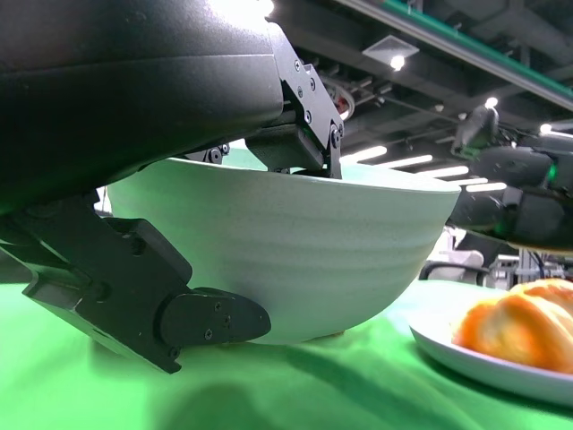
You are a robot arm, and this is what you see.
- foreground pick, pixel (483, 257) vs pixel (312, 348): pixel (312, 348)
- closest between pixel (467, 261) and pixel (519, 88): pixel (467, 261)
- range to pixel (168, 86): 8.3 cm
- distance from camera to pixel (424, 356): 30.1 cm
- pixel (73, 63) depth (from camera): 7.1 cm
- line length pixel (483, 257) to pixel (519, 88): 262.5 cm
